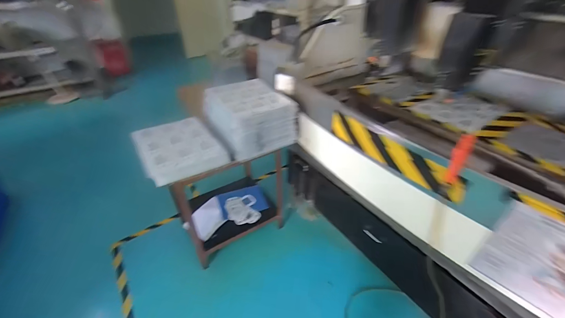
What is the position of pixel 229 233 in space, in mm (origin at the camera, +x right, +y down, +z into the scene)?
(-312, 442, 1518)

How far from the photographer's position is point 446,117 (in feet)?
4.118

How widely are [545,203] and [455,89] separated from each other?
82.2 cm

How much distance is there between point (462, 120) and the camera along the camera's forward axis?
48.23 inches

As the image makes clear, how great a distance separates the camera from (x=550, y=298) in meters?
0.676

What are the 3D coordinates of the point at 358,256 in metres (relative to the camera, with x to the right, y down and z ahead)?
(0.428, 0.547, 1.439)

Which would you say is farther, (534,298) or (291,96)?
(291,96)

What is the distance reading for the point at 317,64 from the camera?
5.379 feet

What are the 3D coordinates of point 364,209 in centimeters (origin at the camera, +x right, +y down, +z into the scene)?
(42.8, 26.4, 133.8)

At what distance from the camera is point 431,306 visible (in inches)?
44.23

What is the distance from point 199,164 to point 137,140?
13.89 inches

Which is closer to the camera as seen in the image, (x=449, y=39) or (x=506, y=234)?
(x=506, y=234)

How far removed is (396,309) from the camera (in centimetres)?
127.3

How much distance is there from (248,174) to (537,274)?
1.503 metres

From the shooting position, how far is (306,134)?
4.378 ft

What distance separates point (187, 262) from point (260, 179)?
750 mm

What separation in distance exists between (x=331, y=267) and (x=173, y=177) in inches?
39.60

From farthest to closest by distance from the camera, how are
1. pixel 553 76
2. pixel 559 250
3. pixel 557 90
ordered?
pixel 557 90 → pixel 553 76 → pixel 559 250

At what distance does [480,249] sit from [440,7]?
50.23 inches

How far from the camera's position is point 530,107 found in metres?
1.527

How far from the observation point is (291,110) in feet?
4.135

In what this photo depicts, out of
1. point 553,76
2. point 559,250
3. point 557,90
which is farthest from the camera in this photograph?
point 557,90
